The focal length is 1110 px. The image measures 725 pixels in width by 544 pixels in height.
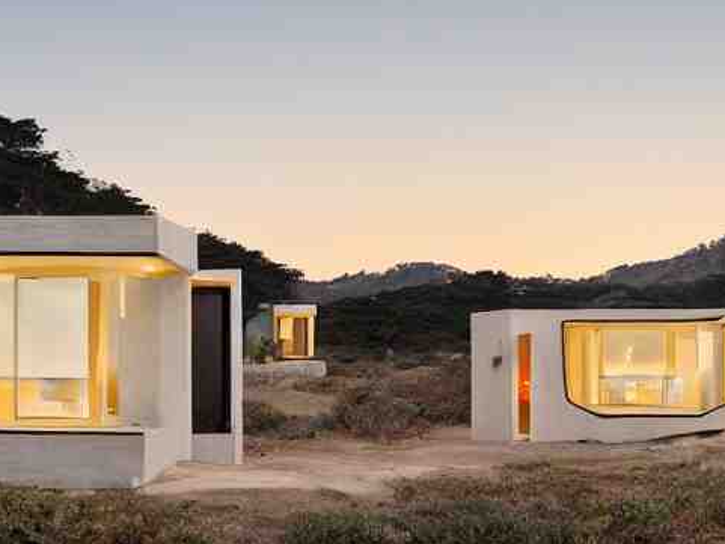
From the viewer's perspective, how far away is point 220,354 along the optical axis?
13857 mm

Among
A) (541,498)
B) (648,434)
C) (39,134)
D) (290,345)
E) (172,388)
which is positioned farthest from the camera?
(39,134)

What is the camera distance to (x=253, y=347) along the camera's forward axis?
3419cm

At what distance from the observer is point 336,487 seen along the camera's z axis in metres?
11.2

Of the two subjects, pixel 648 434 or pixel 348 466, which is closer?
pixel 348 466

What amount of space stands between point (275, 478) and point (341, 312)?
46441mm

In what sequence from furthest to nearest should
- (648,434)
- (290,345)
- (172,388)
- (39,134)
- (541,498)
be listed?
(39,134)
(290,345)
(648,434)
(172,388)
(541,498)

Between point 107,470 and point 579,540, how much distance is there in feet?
19.3

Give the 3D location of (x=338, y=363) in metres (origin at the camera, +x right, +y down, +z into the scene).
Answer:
(-0.83, 3.25, 39.55)

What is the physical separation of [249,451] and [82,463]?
478 centimetres

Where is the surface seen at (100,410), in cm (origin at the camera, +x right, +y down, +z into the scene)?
(-308, 163, 1343)

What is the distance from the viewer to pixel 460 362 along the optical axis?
25.4m

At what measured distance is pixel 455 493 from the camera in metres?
10.6

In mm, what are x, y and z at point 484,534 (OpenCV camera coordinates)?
(734, 1576, 6664)

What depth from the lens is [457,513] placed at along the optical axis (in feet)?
25.4

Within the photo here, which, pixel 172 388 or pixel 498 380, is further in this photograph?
pixel 498 380

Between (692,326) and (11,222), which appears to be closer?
(11,222)

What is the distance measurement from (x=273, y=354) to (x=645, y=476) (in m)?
22.2

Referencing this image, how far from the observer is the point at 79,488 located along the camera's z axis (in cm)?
1060

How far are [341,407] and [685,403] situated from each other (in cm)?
590

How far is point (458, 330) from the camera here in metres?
56.0

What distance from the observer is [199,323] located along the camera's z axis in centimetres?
1380

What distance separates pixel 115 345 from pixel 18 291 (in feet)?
4.08
